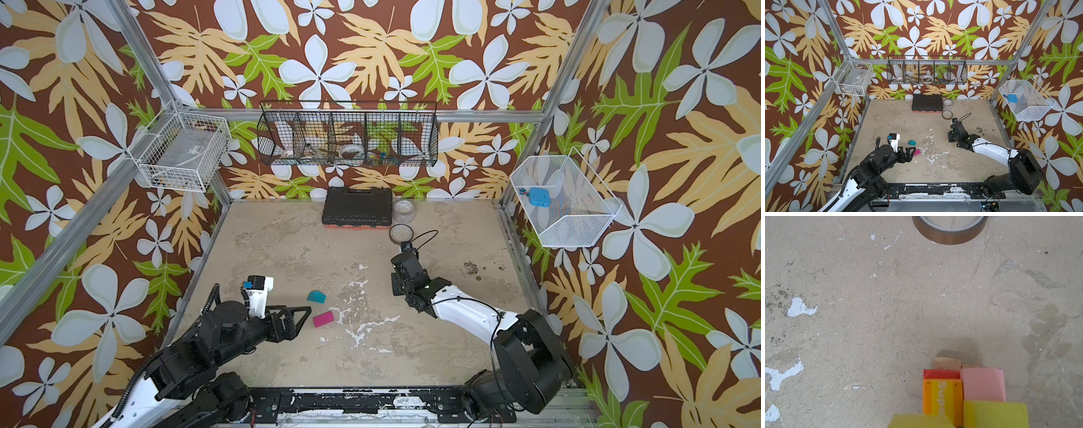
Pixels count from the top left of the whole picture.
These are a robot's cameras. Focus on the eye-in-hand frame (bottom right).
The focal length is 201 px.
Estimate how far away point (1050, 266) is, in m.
0.22
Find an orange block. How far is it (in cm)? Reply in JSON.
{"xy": [942, 397], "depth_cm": 14.3}
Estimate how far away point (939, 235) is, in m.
0.22
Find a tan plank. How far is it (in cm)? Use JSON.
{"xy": [947, 363], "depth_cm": 17.9}
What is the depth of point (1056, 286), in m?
0.21
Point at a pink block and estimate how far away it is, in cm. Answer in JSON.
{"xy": [982, 383], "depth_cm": 14.5}
